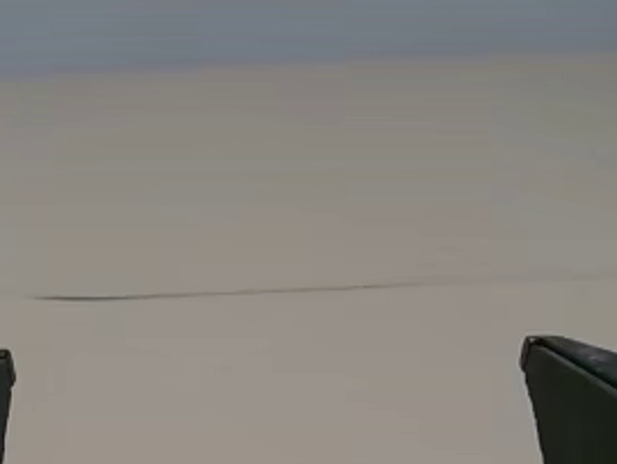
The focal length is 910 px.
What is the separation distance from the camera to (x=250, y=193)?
562mm

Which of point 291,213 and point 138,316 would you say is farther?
point 291,213

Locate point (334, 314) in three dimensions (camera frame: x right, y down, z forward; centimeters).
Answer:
(1.1, 3.8, 41.8)

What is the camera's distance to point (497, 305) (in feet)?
1.42

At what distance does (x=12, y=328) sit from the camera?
395mm

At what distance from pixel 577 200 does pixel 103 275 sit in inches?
11.21

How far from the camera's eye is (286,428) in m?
0.33

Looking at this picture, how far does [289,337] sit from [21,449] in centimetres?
13.2

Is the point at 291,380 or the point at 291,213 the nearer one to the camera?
the point at 291,380

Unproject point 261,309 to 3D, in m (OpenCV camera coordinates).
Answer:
(-0.022, 0.036, 0.421)

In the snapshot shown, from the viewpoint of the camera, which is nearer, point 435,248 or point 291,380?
point 291,380

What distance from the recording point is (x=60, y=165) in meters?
0.62

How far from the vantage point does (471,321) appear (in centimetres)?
41.4

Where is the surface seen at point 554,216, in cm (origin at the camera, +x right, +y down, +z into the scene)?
(13.8, -0.8, 53.6)

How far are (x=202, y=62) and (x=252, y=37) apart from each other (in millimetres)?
54

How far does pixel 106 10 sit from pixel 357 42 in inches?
9.48

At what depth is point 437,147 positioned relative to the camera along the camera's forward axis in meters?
0.65

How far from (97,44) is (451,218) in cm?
48.7

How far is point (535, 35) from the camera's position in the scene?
2.926 feet

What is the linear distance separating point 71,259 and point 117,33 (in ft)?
1.53

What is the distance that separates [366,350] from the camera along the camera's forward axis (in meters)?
0.39
